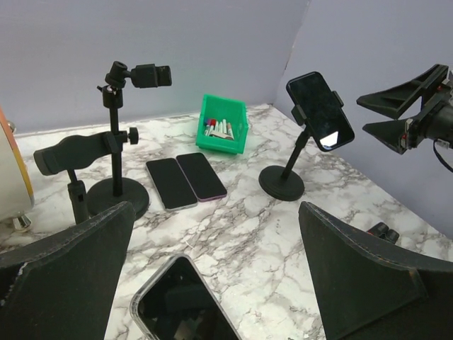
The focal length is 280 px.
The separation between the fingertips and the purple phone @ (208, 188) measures 17.6 inches.
